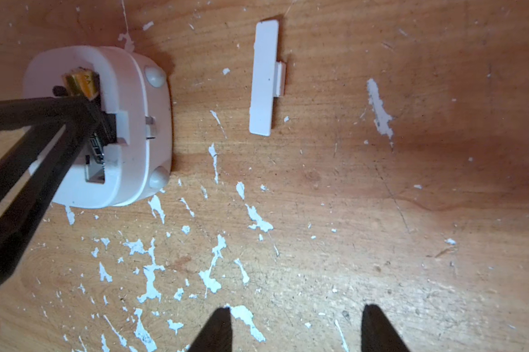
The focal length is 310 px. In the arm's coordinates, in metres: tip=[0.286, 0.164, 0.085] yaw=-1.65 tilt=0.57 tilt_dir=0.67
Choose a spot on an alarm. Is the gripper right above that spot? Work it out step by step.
Alarm: pixel (134, 147)
Where the gripper would land: (356, 244)
Gap right in the image ≈ -0.122 m
Gap up in the image ≈ 0.046 m
Image right, in the arm's axes = (cos(yaw), sin(yaw)) = (cos(-1.65), sin(-1.65)) = (-0.079, -0.997)
Image up, in the arm's axes = (-sin(yaw), cos(yaw)) = (0.997, -0.079)
Move = gap right * image right + gap up * image up = -0.122 * (-0.079, -0.997) + 0.046 * (0.997, -0.079) = (0.056, 0.118) m
Goal = tip + move = (0.286, 0.164) + (0.056, 0.118) = (0.342, 0.282) m
Length of the move = sqrt(0.056^2 + 0.118^2) = 0.131 m
Lined up (within 0.02 m)? 0.131 >= 0.02, so no
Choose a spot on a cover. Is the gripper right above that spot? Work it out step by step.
Cover: pixel (265, 78)
Where the gripper would land: (356, 244)
Gap right in the image ≈ -0.051 m
Gap up in the image ≈ 0.083 m
Image right, in the arm's axes = (cos(yaw), sin(yaw)) = (cos(-1.65), sin(-1.65)) = (-0.079, -0.997)
Image up, in the arm's axes = (-sin(yaw), cos(yaw)) = (0.997, -0.079)
Move = gap right * image right + gap up * image up = -0.051 * (-0.079, -0.997) + 0.083 * (0.997, -0.079) = (0.087, 0.044) m
Goal = tip + move = (0.286, 0.164) + (0.087, 0.044) = (0.373, 0.208) m
Length of the move = sqrt(0.087^2 + 0.044^2) = 0.097 m
Lined up (within 0.02 m)? 0.097 >= 0.02, so no
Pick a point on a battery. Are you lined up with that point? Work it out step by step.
Battery: pixel (82, 83)
Where the gripper would land: (356, 244)
Gap right in the image ≈ -0.144 m
Gap up in the image ≈ 0.080 m
Image right, in the arm's axes = (cos(yaw), sin(yaw)) = (cos(-1.65), sin(-1.65)) = (-0.079, -0.997)
Image up, in the arm's axes = (-sin(yaw), cos(yaw)) = (0.997, -0.079)
Move = gap right * image right + gap up * image up = -0.144 * (-0.079, -0.997) + 0.080 * (0.997, -0.079) = (0.091, 0.137) m
Goal = tip + move = (0.286, 0.164) + (0.091, 0.137) = (0.377, 0.301) m
Length of the move = sqrt(0.091^2 + 0.137^2) = 0.164 m
Lined up (within 0.02 m)? 0.164 >= 0.02, so no
